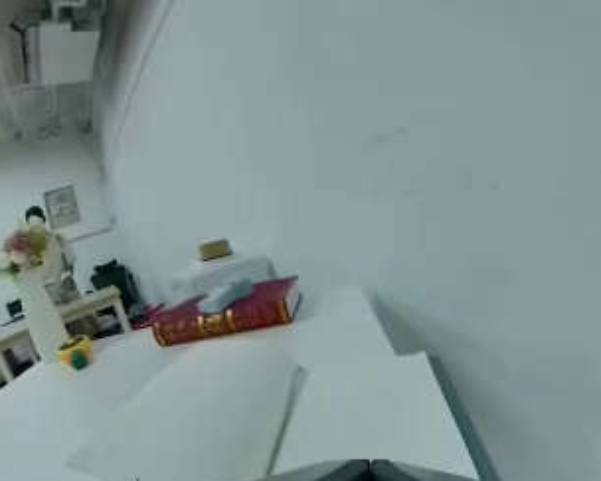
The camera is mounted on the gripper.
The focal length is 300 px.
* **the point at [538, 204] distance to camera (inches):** 15
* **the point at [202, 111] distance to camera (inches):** 51
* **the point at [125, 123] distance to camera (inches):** 106
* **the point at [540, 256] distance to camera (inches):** 15
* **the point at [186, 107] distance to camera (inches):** 56
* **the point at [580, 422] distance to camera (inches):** 13
